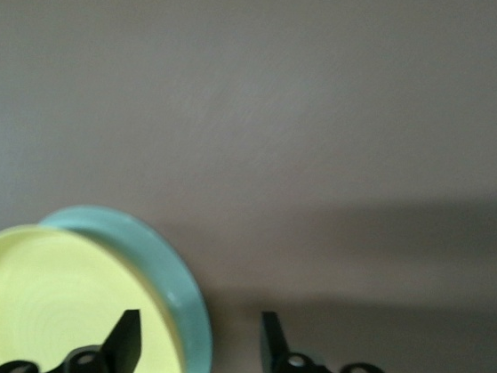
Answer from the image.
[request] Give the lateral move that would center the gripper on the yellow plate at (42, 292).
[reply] Left by 125 mm
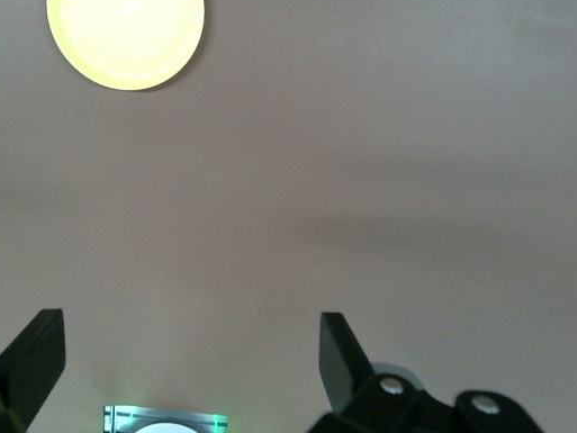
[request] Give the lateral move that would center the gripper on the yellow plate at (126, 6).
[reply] Left by 104 mm
